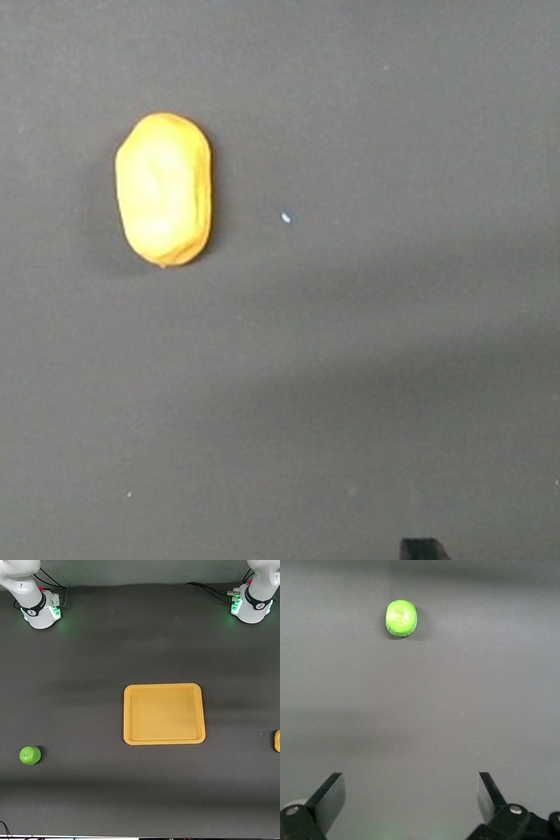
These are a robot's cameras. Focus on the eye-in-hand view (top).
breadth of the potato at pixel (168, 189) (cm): 5.9
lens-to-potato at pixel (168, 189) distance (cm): 45.4
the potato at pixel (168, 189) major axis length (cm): 9.4
